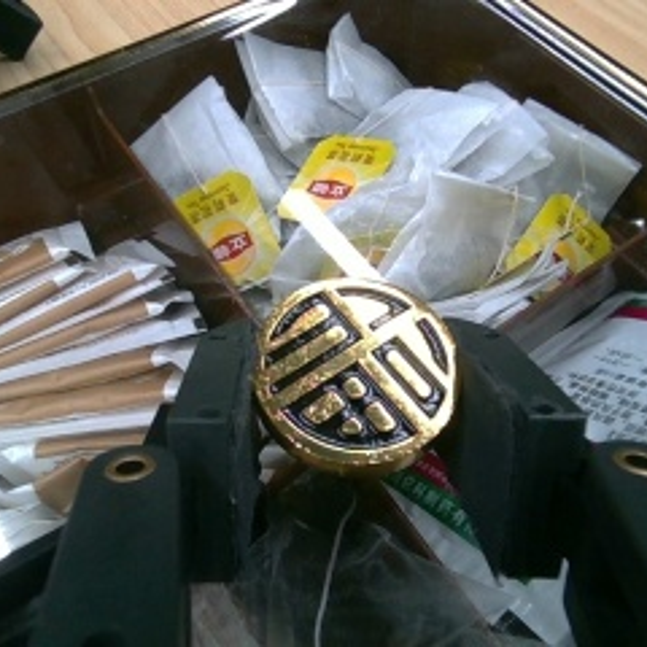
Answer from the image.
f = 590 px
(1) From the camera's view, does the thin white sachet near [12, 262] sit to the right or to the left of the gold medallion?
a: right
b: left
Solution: b
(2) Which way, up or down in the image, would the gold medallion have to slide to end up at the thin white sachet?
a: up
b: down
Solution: a
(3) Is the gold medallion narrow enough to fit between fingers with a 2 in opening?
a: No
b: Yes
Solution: b
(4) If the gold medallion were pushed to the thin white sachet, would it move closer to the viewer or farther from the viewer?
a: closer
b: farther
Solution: b
